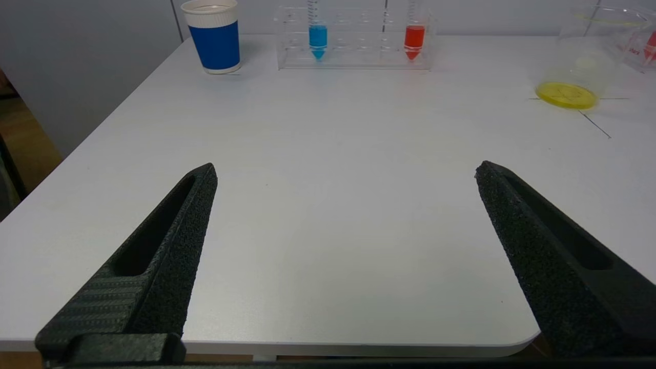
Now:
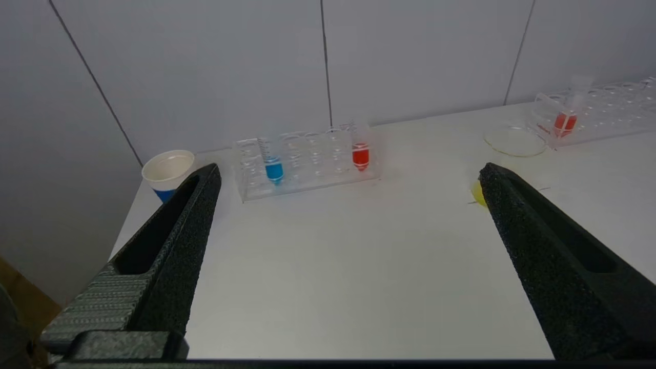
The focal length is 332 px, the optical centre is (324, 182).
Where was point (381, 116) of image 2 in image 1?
[439, 25]
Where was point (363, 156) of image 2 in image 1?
[417, 37]
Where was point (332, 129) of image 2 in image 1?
[384, 28]
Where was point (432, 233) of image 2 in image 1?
[484, 114]
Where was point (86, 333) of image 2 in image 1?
on the gripper
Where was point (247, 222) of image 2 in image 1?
[280, 81]
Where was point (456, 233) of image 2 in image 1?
[512, 117]
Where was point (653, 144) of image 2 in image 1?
out of view
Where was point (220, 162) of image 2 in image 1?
[260, 40]
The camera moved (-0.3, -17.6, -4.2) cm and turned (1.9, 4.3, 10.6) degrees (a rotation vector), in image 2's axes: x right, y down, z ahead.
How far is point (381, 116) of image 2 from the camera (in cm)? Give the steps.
Same point in image 1: (439, 25)
Lens distortion: small
With the camera's turn undone = (439, 25) rotated by (-1.9, -4.3, -10.6) degrees = (382, 26)
Shift in y = 26 - 116 = -90 px
Pixels from centre = 26 - 182 = -156 px
Depth = (focal length * move down - pixels from centre * move ahead) / shift = (332 * (-17.6) - (-156) * (-4.2)) / (-90) = (-5843.2 - 655.2) / (-90) = -6498.4 / (-90) = 72.2 cm
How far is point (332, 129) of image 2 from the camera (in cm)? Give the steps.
Same point in image 1: (384, 28)
Lens distortion: small
With the camera's turn undone = (384, 28) rotated by (-1.9, -4.3, -10.6) degrees = (330, 36)
Shift in y = 36 - 129 = -93 px
Pixels from centre = 36 - 182 = -146 px
Depth = (focal length * move down - pixels from centre * move ahead) / shift = (332 * (-17.6) - (-146) * (-4.2)) / (-93) = (-5843.2 - 613.2) / (-93) = -6456.4 / (-93) = 69.4 cm
